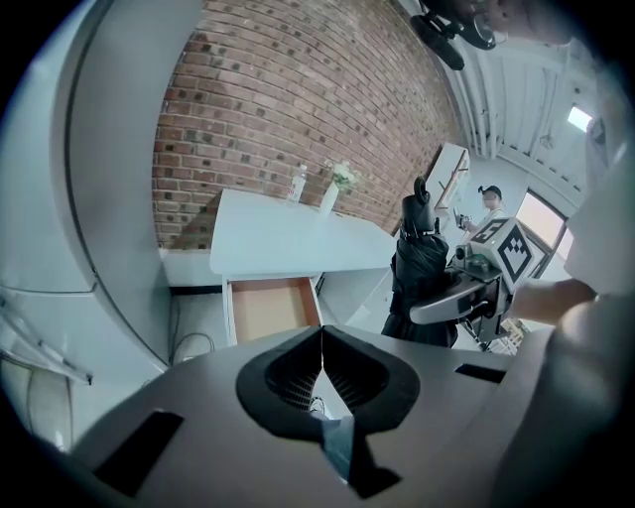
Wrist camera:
Range to the umbrella located at (422,267)? In inches, please. Tell me briefly. Answer: The umbrella located at (422,267) sits about 6.0 inches away.
Range to the drawer located at (267,308)? In inches, please. Tell me briefly. Answer: The drawer located at (267,308) sits about 20.1 inches away.
Range to the spot at (333,214)? In inches, please. Tell me briefly. Answer: The spot at (333,214) sits about 39.2 inches away.
Range to the spot at (436,138)? In inches, please. Tell me briefly. Answer: The spot at (436,138) sits about 43.0 inches away.
Range to the spot at (210,333)? In inches, please. Tell me briefly. Answer: The spot at (210,333) sits about 27.7 inches away.
Range to the spot at (424,272)? In inches, please. Tell me briefly. Answer: The spot at (424,272) sits about 6.0 inches away.
